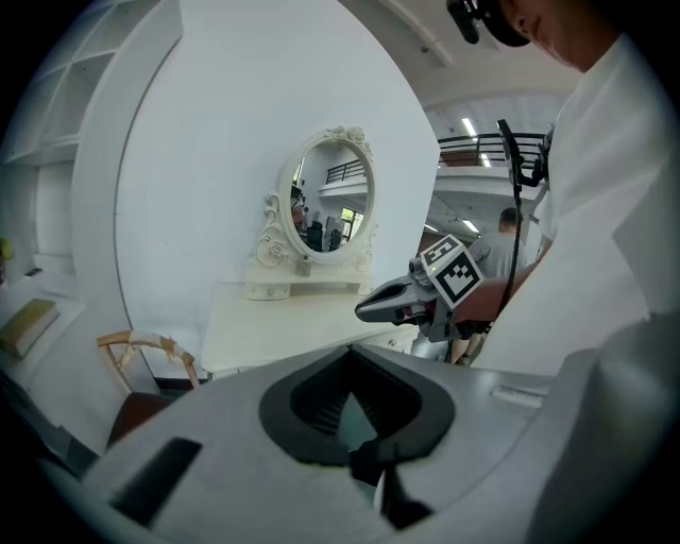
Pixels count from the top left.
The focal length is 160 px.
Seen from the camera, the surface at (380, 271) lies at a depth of 1.258m.
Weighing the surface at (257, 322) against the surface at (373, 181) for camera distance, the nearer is the surface at (257, 322).
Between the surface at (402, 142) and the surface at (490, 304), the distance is 1.293m.
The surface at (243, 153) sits 0.531m from the camera.
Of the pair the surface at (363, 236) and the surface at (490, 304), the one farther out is the surface at (363, 236).
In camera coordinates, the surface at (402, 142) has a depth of 0.977m.
